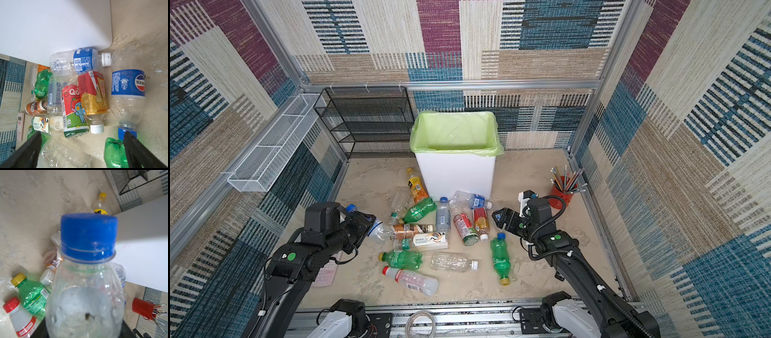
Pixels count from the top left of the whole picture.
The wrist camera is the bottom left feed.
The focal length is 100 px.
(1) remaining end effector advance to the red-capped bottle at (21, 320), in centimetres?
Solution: 7.4 cm
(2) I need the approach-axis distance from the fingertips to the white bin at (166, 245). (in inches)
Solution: 6.0 in
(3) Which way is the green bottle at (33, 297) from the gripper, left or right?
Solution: left
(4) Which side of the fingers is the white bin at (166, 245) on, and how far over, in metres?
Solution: right by 0.205 m
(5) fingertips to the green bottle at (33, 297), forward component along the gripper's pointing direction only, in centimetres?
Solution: 10.0 cm
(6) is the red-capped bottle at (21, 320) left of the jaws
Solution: yes
